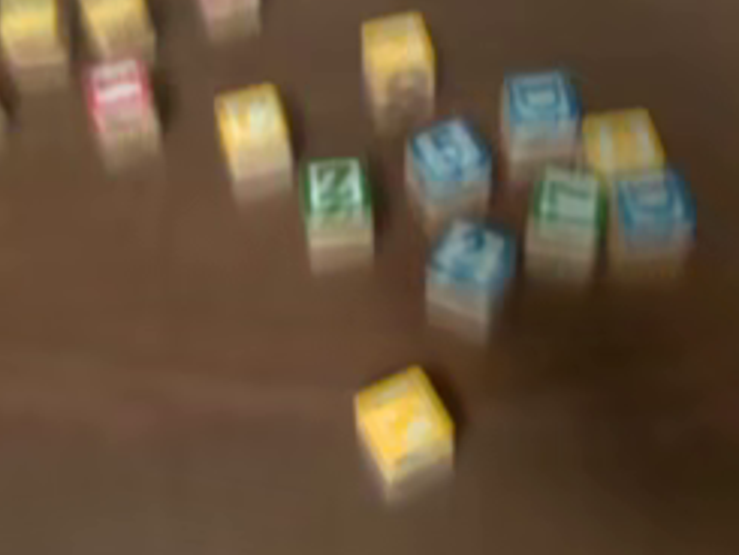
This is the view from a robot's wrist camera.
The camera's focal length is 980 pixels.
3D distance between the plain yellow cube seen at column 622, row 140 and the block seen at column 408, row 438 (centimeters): 17.0
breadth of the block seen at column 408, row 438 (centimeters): 3.4
